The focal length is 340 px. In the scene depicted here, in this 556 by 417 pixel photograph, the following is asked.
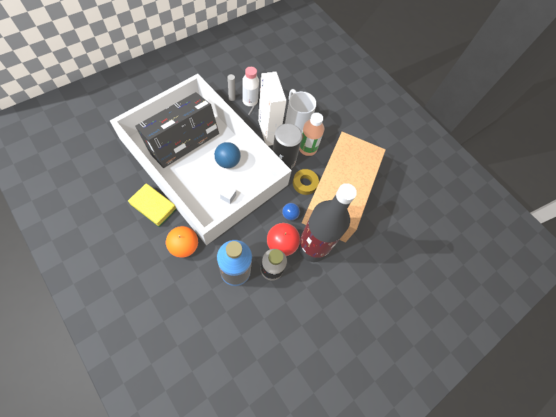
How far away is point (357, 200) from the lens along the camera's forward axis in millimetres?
795

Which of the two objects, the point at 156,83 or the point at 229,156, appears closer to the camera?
the point at 229,156

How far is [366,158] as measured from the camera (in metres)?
0.844

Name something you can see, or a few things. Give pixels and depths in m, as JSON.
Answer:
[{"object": "mug", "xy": [300, 105], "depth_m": 0.955}, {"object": "bottle", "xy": [312, 135], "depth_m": 0.859}]

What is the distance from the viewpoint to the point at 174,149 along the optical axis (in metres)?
0.850

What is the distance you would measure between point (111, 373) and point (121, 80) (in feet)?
2.517

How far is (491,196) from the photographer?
37.22 inches

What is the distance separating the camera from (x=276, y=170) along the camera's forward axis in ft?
2.852

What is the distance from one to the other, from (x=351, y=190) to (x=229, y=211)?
31.2 centimetres

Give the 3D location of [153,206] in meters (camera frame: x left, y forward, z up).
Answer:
(0.293, 0.812, 0.004)

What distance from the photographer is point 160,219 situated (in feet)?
2.636

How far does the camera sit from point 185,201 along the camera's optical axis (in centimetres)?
85.2

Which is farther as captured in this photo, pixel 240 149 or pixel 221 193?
pixel 240 149

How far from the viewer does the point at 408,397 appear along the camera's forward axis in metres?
0.723

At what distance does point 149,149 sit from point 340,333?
0.628 meters

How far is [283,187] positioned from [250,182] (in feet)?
0.286

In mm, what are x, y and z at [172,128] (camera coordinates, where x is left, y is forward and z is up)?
(249, 808, 187)

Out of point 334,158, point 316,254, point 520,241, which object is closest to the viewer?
point 316,254
